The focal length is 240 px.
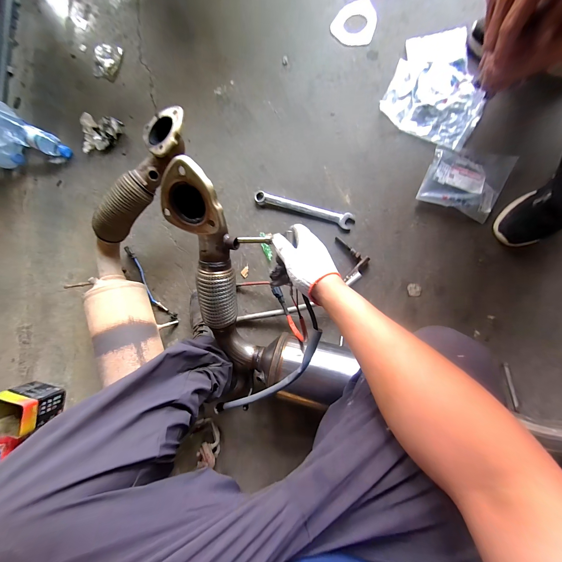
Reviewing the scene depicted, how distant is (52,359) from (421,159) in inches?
50.84

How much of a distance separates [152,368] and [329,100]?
769mm

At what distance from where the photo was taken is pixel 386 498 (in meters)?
0.288

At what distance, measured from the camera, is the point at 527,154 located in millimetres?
582

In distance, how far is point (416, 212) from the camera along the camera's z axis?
0.614 m

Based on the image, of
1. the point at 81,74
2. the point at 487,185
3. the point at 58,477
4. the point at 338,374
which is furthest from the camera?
the point at 81,74

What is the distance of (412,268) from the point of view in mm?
611

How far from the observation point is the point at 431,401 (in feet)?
0.810

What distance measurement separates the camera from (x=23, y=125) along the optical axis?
2.432 ft

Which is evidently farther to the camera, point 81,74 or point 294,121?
point 81,74

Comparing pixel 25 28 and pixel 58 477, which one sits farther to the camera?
pixel 25 28

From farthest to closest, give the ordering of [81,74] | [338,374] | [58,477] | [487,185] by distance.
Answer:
[81,74]
[487,185]
[338,374]
[58,477]

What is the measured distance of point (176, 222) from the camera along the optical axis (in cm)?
39.6

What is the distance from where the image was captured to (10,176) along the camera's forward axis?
2.606 ft

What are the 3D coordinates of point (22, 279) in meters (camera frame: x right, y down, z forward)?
(-0.832, -0.005, 0.783)

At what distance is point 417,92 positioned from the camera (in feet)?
2.017

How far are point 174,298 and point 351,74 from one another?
2.606ft

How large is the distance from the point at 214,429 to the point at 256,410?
12.4cm

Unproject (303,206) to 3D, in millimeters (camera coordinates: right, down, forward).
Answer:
(60, -198, 649)

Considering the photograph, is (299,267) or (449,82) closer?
(299,267)

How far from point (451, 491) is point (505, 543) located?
4.8 cm

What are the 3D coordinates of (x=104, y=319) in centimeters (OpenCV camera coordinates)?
(-41.7, 9.1, 57.2)

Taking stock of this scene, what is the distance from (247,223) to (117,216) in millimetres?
312
